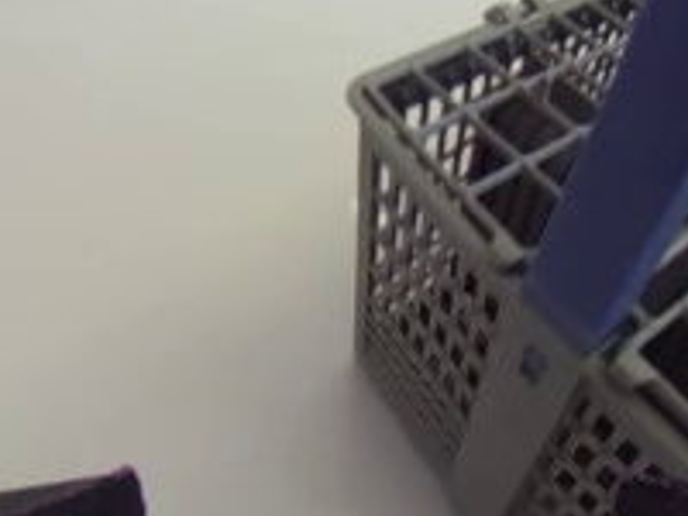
> Out of the spot at pixel (627, 259) and the spot at pixel (60, 142), which is closer in? Tell me briefly.
Should be the spot at pixel (627, 259).
> Distance from the spot at pixel (366, 46) to the spot at pixel (263, 190)? Report lengths in mm. Tell me briefly.
My estimate is 106 mm.
> Where along the depth axis is the spot at pixel (263, 190), counting from the camera? Report lengths in mm. Tell me briefly.
I'd say 316 mm.
> How far is the spot at pixel (600, 404) from me, looking through this camera? Report lengths in mm. Tell me briefly.
Roughly 140 mm.
